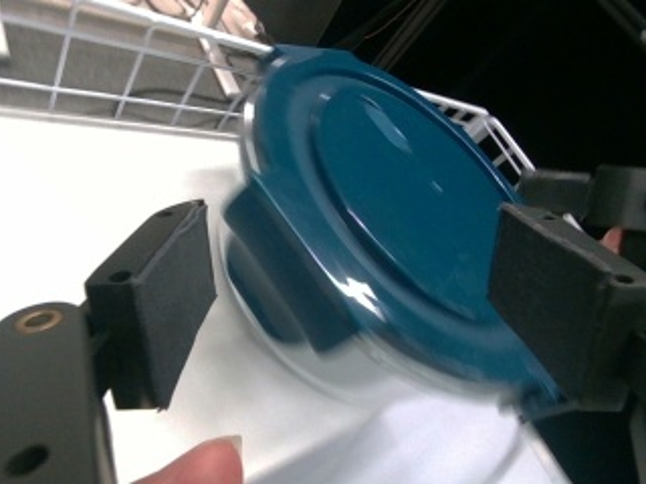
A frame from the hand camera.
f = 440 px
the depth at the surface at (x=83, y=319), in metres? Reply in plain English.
From the lens, the surface at (x=83, y=319) is about 0.070 m away.
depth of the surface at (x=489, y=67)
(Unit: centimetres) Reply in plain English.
From the viewpoint of this photo, the surface at (x=489, y=67) is 125.2 cm away.
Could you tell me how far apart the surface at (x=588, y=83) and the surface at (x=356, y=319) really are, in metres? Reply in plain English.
The distance from the surface at (x=588, y=83) to the surface at (x=356, y=319) is 1.230 m.
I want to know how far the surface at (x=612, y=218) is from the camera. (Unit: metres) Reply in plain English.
From the viewpoint of this photo, the surface at (x=612, y=218) is 0.171 m away.
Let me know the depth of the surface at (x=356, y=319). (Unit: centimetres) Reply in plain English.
The range from the camera to the surface at (x=356, y=319) is 10.8 cm.
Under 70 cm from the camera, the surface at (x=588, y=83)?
No
